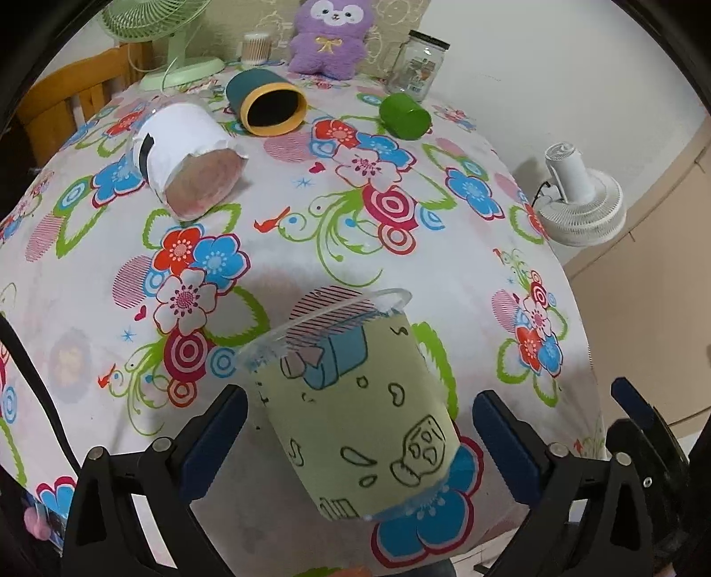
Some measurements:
Can you tell if the spot at (x=413, y=169) is more than 100 mm away from the camera? Format: JSON Answer: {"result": true}
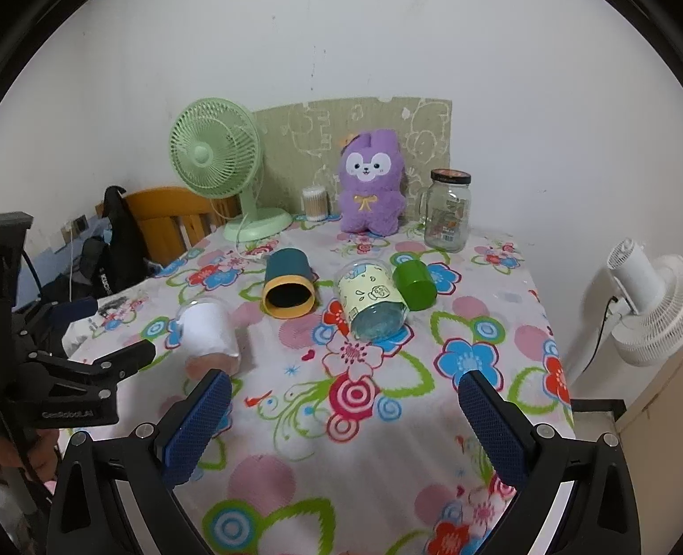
Can you tell if the spot at (x=370, y=515) is more than 400 mm away from the camera? Format: JSON Answer: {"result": false}
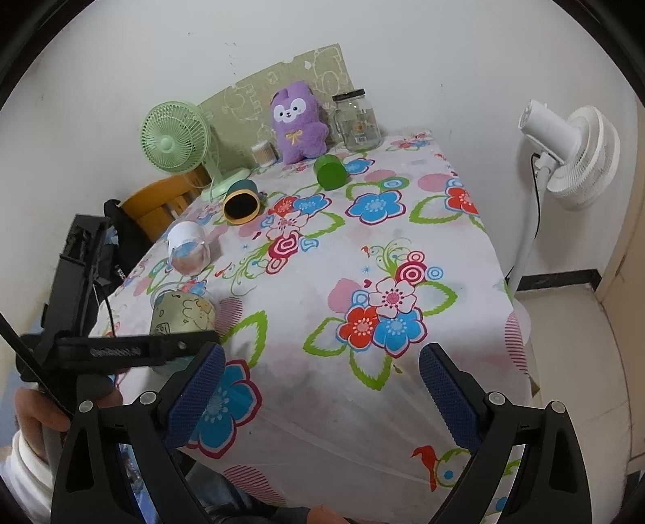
Can you tell if the spot at (x=372, y=243) is more than 170 mm away from the camera? Format: JSON Answer: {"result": true}
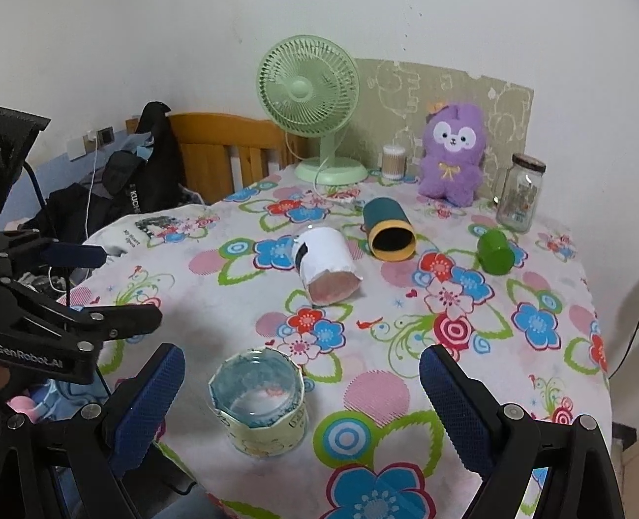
Can you tell if the spot at (x=54, y=140) is more than 1700 mm away from the camera? Format: JSON Answer: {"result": false}
